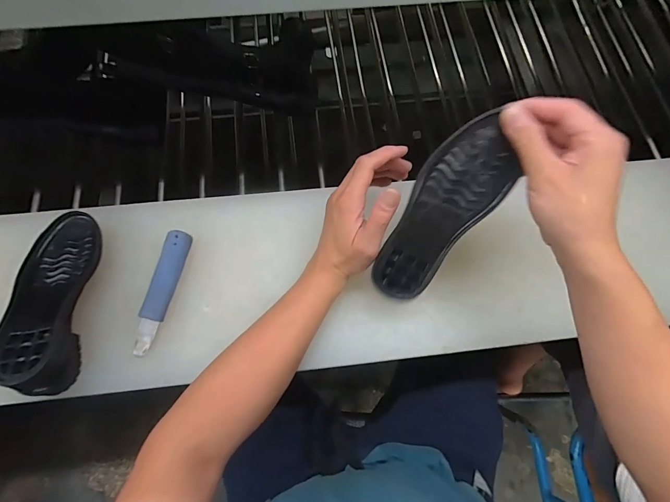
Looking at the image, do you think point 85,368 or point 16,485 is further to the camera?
point 16,485

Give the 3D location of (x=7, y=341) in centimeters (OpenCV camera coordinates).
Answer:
(-34.5, 9.6, 37.2)

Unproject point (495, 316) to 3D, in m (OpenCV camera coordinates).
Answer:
(0.208, 0.085, 0.458)

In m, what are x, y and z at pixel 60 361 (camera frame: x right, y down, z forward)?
(-0.292, 0.118, 0.376)

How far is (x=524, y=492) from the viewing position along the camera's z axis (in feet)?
3.538

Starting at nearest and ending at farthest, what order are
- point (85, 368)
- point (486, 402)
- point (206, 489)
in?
point (206, 489) → point (85, 368) → point (486, 402)

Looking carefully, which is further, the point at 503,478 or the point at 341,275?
the point at 503,478

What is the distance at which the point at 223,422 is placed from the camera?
1.099ft

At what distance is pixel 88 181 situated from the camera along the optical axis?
59.4 centimetres

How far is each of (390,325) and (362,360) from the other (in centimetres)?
5.4

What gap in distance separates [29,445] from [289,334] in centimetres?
144.8

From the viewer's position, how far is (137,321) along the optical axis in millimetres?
430

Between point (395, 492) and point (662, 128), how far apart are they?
0.755 metres

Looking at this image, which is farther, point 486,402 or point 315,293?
point 486,402

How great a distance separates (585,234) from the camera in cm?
28.4

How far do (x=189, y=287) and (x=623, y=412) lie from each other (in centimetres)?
46.2

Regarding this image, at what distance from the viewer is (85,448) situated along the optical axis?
4.255ft

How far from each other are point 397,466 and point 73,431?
1.363m

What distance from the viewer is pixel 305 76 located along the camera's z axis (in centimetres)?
60.4

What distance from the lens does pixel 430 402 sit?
585 millimetres

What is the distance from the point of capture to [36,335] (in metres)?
0.373

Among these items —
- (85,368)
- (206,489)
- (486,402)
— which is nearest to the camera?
(206,489)

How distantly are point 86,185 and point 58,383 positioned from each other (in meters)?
0.344
